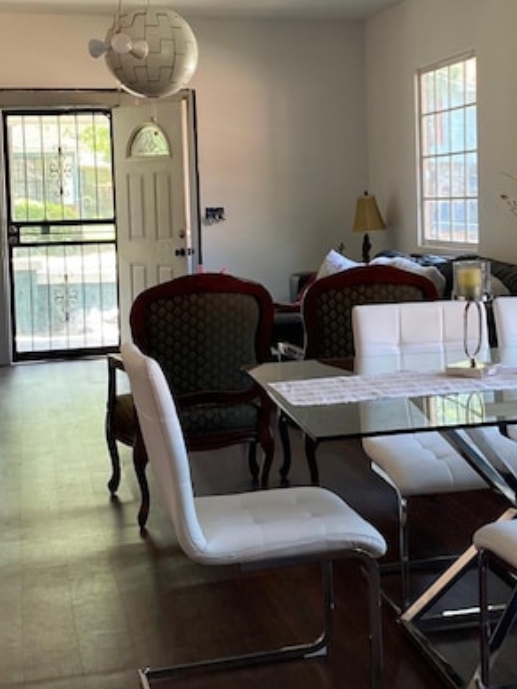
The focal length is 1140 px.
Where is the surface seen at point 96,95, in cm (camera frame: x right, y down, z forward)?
(-133, -207, 951)

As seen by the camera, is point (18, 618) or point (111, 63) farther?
point (111, 63)

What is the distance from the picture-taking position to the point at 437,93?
8533 millimetres

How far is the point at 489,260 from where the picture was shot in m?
7.33

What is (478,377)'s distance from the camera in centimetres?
325

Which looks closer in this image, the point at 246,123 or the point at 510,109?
the point at 510,109

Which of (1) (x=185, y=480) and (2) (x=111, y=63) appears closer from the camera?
(1) (x=185, y=480)

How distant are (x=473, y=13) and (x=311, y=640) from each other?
17.7 feet

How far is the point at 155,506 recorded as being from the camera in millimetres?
4982

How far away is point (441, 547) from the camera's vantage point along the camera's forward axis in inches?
164

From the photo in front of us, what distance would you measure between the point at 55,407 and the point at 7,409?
30cm

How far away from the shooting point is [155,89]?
6401mm

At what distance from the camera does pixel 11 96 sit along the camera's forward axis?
9.36 m

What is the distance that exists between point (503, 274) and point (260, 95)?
3.84 meters

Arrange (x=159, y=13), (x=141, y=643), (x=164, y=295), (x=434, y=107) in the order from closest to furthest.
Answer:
(x=141, y=643), (x=164, y=295), (x=159, y=13), (x=434, y=107)

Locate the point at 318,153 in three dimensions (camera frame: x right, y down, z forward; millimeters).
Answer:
(534, -1695, 10035)

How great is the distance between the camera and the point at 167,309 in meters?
4.72

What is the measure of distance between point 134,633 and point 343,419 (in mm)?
1130

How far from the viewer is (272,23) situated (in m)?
9.83

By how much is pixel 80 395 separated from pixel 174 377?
3.26 metres

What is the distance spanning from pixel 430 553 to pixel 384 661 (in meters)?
1.01

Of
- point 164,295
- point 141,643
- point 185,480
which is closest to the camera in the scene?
point 185,480

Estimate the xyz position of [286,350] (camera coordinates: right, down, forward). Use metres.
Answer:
(0.13, 0.03, 5.12)
